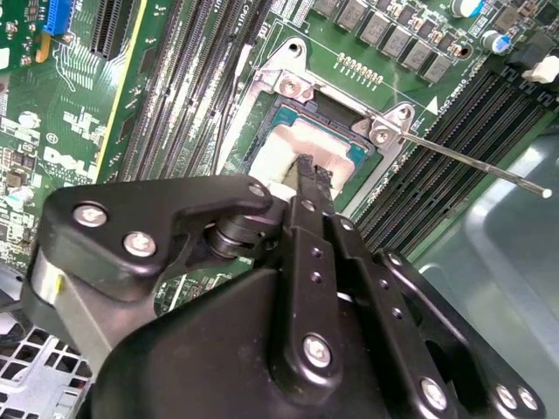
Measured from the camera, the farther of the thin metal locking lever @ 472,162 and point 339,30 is point 339,30.
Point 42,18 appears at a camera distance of 123 millimeters.
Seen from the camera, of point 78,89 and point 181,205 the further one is point 78,89.
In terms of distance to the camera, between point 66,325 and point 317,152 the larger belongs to point 317,152.
